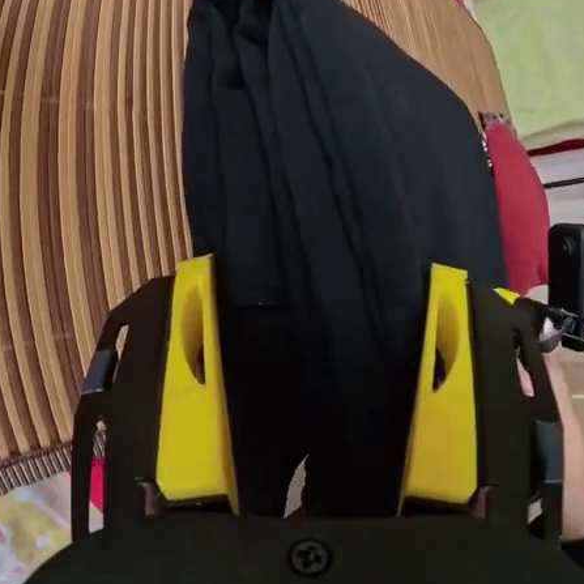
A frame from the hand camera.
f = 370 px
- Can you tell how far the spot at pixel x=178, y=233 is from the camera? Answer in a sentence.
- The spot at pixel x=178, y=233 is at a depth of 0.211 meters.
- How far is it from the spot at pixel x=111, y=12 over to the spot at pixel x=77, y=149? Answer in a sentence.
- The distance of the spot at pixel x=111, y=12 from the spot at pixel x=77, y=149 is about 0.098 meters.
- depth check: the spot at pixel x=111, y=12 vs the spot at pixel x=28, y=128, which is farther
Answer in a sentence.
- Of the spot at pixel x=111, y=12 and the spot at pixel x=28, y=128, the one sitting further away is the spot at pixel x=111, y=12.
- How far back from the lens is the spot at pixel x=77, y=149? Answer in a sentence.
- From the lens, the spot at pixel x=77, y=149 is about 0.167 meters away.
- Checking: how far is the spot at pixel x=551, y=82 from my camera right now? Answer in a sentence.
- The spot at pixel x=551, y=82 appears at a camera distance of 1.554 meters.
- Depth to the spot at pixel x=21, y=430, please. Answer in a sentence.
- Seen from the camera, the spot at pixel x=21, y=430 lies at a depth of 0.138 meters.
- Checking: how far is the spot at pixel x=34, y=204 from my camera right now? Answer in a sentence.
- The image puts the spot at pixel x=34, y=204 at a depth of 0.151 meters.
